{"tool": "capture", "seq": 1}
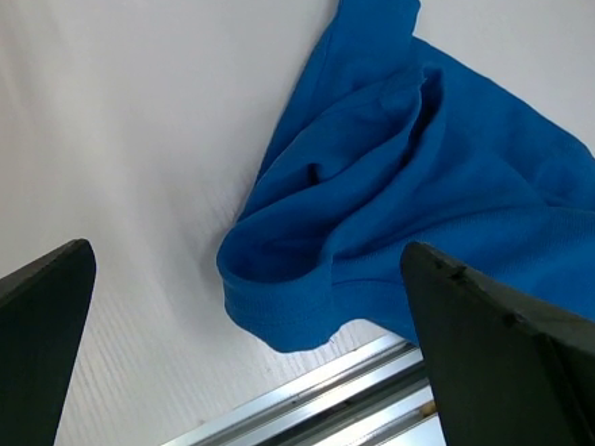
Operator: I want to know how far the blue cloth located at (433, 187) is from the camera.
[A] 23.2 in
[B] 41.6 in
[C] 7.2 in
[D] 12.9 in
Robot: D
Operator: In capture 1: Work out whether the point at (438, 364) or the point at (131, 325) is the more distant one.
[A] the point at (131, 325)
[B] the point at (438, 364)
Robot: A
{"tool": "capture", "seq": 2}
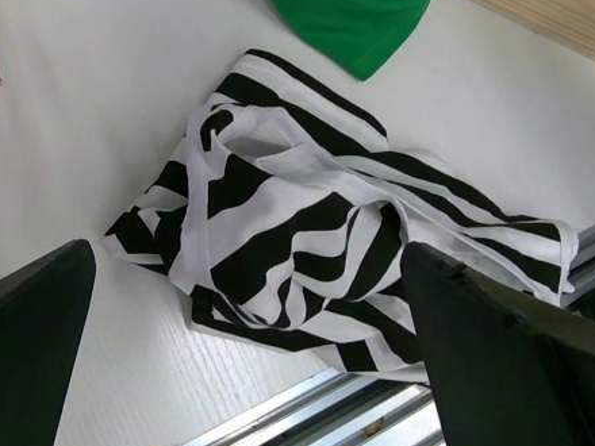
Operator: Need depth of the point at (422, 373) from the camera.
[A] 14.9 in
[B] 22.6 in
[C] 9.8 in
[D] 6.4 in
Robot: A
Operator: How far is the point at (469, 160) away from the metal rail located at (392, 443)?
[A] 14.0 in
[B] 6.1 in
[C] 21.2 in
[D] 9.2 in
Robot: D
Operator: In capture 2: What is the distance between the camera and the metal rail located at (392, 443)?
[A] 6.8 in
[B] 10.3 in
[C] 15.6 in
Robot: C
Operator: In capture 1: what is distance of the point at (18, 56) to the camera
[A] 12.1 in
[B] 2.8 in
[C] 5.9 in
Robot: A
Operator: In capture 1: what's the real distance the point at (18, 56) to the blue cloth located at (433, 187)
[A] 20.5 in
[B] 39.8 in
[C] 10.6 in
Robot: C
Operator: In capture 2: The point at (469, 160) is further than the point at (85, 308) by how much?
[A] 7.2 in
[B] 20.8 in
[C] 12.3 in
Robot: C
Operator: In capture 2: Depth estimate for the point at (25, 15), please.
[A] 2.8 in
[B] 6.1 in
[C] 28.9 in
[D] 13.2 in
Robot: D
